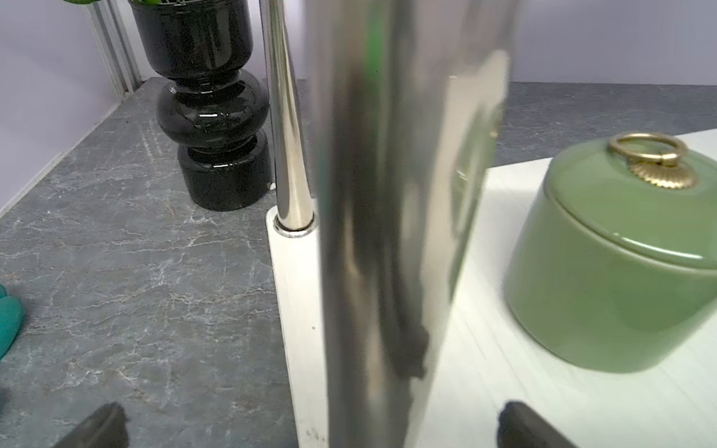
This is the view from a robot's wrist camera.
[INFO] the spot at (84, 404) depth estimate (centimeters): 23
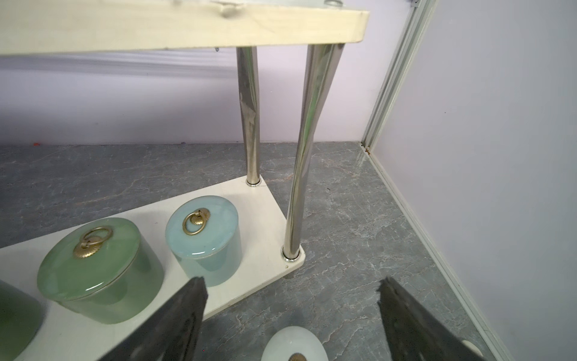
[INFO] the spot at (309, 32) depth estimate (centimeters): 11
